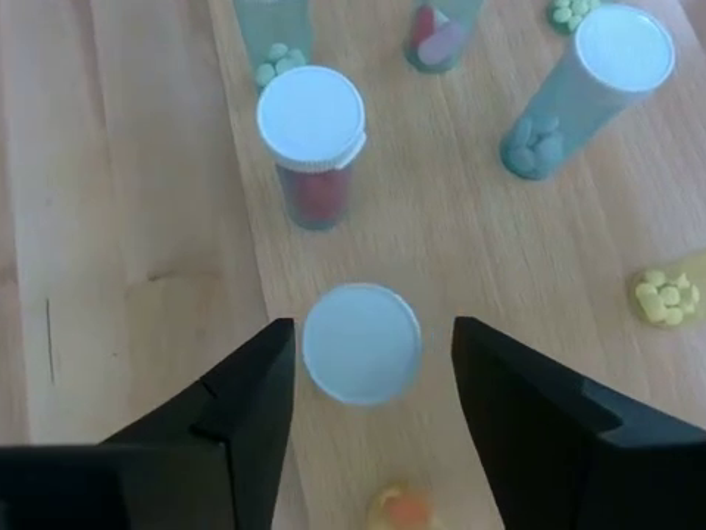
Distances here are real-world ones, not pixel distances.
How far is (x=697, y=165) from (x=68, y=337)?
263 mm

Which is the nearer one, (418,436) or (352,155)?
(352,155)

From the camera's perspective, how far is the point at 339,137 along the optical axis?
0.114 m

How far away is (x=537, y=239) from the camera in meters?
0.174

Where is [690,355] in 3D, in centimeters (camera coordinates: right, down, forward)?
(11.6, 3.1, 16.7)

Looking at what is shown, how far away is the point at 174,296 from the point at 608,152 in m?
0.185

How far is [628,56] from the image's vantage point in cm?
12.3

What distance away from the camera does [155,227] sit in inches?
8.38

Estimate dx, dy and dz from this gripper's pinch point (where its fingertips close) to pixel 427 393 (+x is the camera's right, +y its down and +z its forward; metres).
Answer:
(0.017, 0.025, 0.050)

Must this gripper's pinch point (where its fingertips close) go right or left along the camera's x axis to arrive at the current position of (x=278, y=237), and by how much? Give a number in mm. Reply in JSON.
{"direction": "left", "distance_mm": 34}

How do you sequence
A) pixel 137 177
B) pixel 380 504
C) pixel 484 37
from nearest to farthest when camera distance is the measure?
pixel 380 504
pixel 484 37
pixel 137 177

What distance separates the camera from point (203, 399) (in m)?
0.067

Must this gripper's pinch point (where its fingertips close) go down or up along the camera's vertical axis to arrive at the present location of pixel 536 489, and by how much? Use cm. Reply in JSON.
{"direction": "down", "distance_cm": 1.8}

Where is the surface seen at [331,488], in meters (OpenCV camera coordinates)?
(-0.007, 0.071, 0.152)

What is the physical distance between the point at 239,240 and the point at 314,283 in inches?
2.47

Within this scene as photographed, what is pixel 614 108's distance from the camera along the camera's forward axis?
130 mm

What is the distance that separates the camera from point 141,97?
0.748 ft

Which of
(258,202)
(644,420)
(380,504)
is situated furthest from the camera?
(258,202)

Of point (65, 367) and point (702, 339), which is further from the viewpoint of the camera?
point (65, 367)

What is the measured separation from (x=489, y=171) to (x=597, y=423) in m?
0.129

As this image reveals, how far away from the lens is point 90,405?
194mm

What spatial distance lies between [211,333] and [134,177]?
0.082 meters

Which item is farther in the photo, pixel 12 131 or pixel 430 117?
pixel 12 131

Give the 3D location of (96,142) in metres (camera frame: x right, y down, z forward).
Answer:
(-0.122, -0.058, 0.221)

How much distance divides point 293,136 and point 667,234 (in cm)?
14.6

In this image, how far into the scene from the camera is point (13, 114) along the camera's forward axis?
0.223 metres

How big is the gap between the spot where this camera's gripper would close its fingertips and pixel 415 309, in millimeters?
58
